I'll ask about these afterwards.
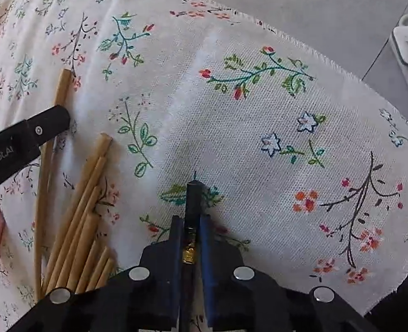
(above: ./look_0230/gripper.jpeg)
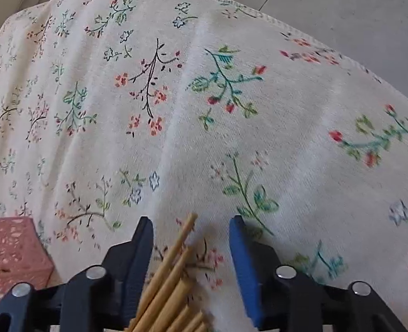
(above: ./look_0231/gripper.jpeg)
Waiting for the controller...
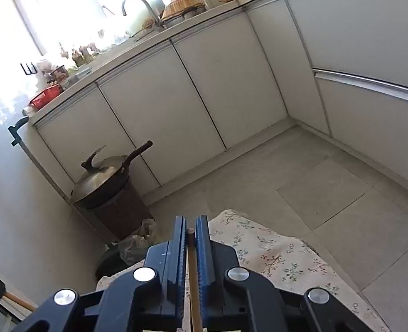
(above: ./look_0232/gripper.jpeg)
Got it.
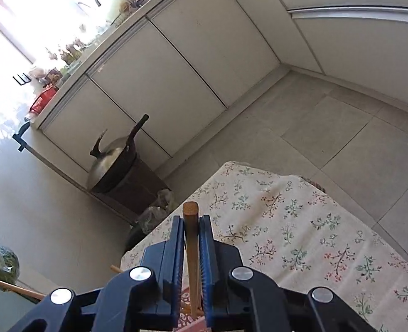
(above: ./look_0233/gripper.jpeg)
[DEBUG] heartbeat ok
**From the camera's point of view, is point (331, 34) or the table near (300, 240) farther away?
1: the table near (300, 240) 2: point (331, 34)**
2

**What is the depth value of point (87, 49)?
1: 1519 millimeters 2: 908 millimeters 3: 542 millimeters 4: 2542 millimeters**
1

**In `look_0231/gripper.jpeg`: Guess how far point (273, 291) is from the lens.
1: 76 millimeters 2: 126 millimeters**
1

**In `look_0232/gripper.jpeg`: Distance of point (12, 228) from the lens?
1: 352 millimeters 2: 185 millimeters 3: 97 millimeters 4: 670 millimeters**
4

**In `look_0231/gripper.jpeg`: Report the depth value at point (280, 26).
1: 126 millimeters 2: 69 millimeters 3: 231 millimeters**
1

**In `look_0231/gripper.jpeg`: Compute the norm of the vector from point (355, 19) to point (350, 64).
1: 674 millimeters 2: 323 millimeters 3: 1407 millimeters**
2

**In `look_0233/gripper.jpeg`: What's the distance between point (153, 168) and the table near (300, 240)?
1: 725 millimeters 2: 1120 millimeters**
2

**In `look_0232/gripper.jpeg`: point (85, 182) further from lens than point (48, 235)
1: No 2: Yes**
2

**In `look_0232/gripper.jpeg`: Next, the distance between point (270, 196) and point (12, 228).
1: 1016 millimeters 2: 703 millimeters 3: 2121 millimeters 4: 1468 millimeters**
1

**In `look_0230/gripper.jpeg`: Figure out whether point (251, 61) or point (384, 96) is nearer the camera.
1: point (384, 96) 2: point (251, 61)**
2

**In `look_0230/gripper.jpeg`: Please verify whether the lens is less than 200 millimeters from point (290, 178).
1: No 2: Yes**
2

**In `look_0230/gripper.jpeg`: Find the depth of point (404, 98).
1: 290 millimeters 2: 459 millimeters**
1

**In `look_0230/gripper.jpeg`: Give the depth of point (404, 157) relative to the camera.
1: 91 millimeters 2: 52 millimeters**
1

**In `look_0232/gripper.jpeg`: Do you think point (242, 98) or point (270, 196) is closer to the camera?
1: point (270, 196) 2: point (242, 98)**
1

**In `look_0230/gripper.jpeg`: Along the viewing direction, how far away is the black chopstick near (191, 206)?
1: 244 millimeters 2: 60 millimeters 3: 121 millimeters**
3

